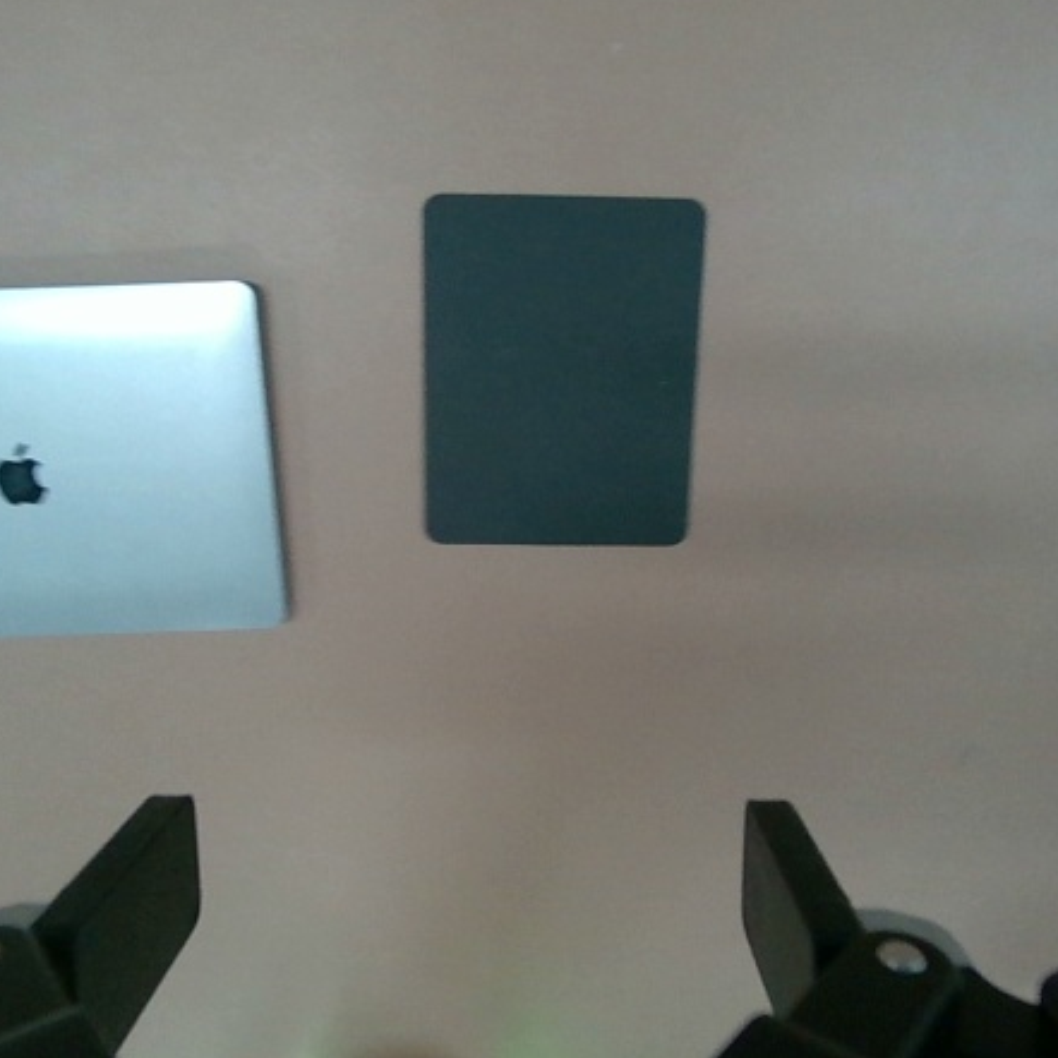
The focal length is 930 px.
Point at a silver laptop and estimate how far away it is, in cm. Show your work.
Position in the image: (37, 461)
Opposite edges: (11, 292), (23, 635)
Apparent size = √((23 − 11)² + (635 − 292)²) = 343 px
Real size ≈ 21.1 cm
Distance = focal length × real size / apparent size = 930 × 21.1 / 343 = 57.2 cm
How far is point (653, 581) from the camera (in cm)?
59.2
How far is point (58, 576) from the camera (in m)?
0.571
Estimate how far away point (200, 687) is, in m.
0.601
